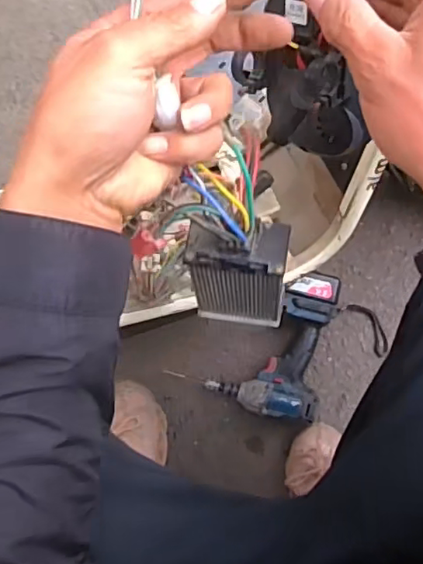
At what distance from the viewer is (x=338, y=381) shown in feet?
3.097

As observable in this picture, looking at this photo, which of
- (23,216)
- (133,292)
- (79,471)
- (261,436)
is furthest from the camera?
(261,436)

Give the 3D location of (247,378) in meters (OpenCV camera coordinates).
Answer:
(0.063, 0.162, 0.943)

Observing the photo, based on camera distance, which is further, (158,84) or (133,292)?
(133,292)

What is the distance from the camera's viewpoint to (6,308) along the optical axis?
0.937 feet

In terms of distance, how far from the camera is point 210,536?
45.4cm

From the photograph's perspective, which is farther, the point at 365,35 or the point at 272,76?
the point at 272,76

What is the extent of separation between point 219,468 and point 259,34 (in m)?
0.749

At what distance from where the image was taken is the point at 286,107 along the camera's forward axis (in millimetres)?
472

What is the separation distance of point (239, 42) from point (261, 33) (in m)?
0.015

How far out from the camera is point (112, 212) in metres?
0.308

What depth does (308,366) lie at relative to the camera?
0.956m

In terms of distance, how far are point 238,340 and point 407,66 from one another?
0.692 m

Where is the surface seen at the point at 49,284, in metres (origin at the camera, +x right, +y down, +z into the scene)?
(-0.078, 0.002, 0.286)

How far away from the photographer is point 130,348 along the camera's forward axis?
2.968ft

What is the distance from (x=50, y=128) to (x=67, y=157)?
0.015 metres

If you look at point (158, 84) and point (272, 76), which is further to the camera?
point (272, 76)

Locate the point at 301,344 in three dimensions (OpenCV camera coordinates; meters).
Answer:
(0.149, 0.102, 0.923)

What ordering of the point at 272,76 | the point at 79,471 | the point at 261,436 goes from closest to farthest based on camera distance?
1. the point at 79,471
2. the point at 272,76
3. the point at 261,436

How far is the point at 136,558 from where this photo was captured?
0.432 meters

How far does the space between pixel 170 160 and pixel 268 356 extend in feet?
2.187

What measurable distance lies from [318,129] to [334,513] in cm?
31.1

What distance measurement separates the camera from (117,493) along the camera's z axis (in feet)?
1.468
